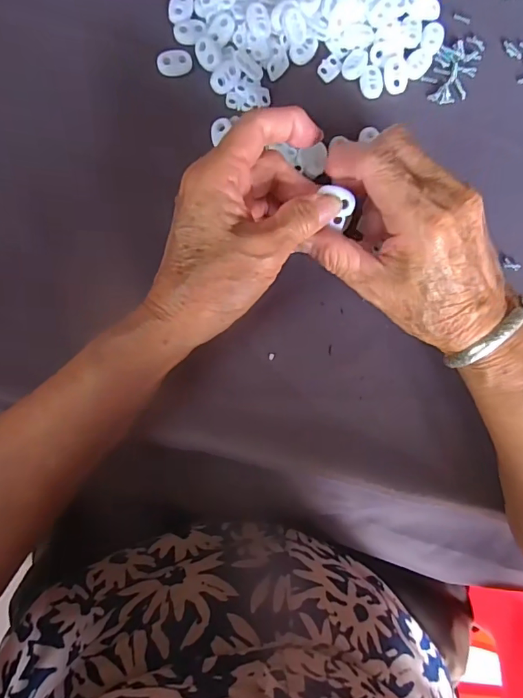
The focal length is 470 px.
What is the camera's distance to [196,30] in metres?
0.321

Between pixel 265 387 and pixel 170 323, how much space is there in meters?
0.091

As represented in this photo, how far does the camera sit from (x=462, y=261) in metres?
0.245

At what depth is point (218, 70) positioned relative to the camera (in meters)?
0.316

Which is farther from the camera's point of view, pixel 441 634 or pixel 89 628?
pixel 441 634

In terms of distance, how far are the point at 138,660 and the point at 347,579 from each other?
142 millimetres

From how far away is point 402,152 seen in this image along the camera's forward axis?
24.5 cm

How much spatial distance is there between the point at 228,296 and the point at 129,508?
210 millimetres

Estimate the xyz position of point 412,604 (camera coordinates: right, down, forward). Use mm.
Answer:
(118, 199, 362)

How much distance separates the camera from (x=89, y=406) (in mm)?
238

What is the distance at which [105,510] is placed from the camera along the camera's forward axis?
35.5 centimetres

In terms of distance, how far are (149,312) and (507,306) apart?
0.193m

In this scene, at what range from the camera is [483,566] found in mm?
364

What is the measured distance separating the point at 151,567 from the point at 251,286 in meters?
0.213

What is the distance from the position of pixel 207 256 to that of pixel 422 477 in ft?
0.657

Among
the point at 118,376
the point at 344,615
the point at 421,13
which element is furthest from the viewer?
the point at 421,13

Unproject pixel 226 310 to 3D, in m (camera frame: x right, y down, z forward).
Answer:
(-0.018, -0.019, 0.238)

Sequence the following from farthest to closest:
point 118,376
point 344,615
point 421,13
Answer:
point 421,13
point 344,615
point 118,376

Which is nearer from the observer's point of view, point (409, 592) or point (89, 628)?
point (89, 628)

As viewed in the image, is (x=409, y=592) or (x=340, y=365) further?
(x=409, y=592)

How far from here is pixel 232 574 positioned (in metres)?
0.296

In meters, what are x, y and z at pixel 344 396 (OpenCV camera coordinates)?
(0.054, 0.031, 0.309)

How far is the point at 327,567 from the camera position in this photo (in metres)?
0.318
